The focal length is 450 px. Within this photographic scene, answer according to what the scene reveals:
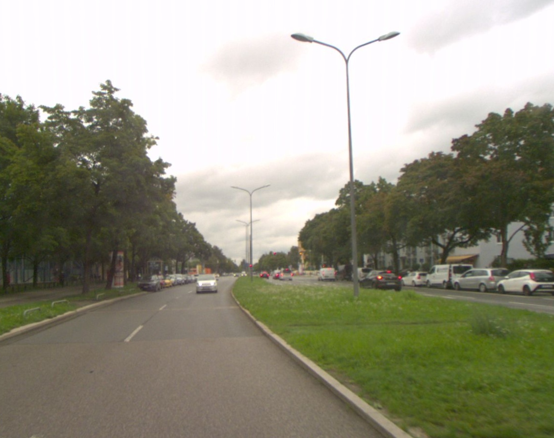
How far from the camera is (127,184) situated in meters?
25.1

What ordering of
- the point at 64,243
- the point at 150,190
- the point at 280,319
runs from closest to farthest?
1. the point at 280,319
2. the point at 150,190
3. the point at 64,243

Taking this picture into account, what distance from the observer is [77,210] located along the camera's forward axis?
2436 centimetres

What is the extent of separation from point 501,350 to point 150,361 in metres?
5.99

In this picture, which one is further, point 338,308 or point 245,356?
point 338,308

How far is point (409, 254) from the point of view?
79737 millimetres

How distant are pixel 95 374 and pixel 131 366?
811mm

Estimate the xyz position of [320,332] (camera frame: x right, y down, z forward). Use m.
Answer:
(0.91, 2.68, 10.63)

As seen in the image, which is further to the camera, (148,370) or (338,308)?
(338,308)

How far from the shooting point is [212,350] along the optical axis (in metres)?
8.97

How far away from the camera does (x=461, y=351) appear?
7.57 m

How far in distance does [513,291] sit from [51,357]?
27087mm

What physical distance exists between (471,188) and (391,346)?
29439 millimetres

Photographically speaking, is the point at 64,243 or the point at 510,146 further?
the point at 64,243

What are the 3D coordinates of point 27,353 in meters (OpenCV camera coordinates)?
(-5.45, 2.90, 8.64)

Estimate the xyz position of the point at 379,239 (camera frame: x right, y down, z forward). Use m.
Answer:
(12.84, 3.02, 63.63)

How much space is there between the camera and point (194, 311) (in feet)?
59.1

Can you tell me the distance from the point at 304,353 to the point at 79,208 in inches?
823

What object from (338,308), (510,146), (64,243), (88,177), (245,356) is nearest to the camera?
(245,356)

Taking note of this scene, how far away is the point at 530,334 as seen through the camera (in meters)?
9.68

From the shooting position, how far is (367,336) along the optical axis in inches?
381

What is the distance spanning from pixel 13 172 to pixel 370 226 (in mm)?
40003

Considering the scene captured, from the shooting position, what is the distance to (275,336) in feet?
33.2
